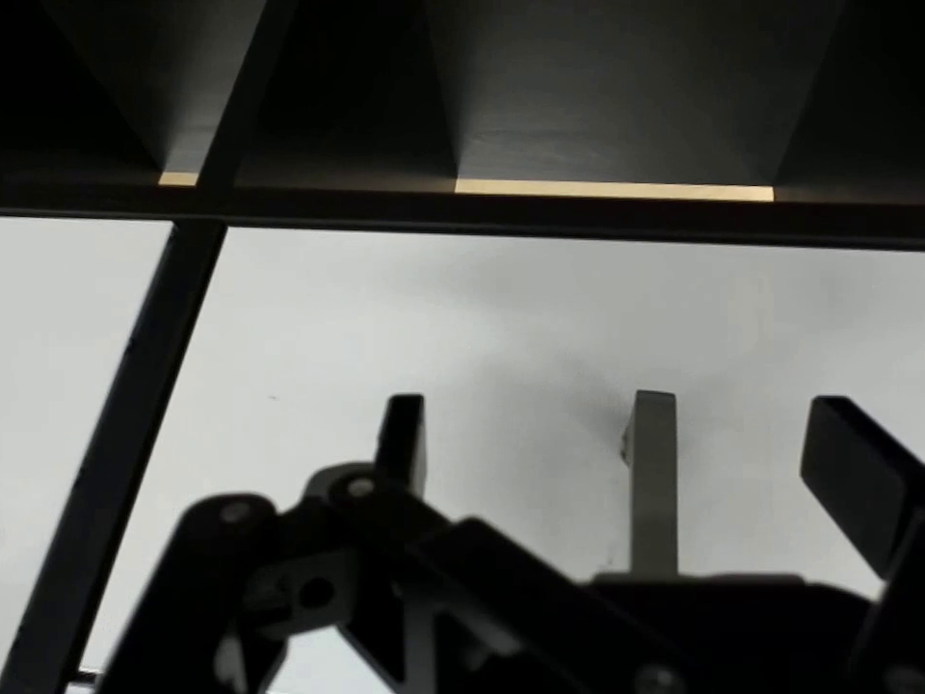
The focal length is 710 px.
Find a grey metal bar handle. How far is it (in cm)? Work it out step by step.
Pixel: (655, 481)
Edge pixels: (629, 485), (677, 485)
Span in the image = 677 - 629 = 48 px
Physical span: about 1.3 cm
Depth = focal length * physical span / span in the image = 710 * 1.3 / 48 = 19.2 cm
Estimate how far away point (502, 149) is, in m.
0.74
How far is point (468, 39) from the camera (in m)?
0.62
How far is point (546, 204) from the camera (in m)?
0.27
